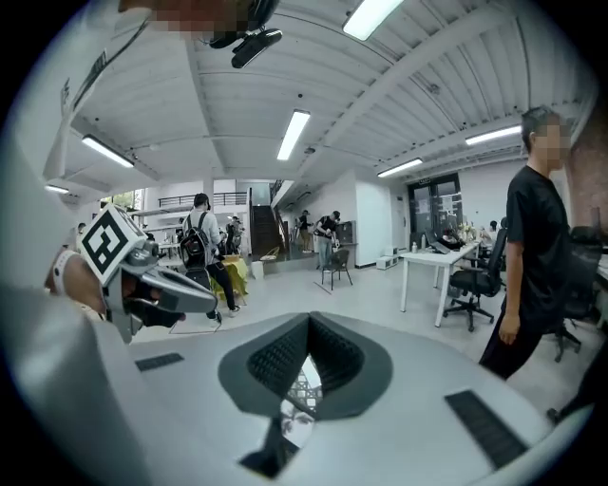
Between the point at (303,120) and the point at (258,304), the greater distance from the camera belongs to the point at (258,304).
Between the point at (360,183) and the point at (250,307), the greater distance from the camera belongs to the point at (360,183).
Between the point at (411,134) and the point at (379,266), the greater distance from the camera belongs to the point at (379,266).
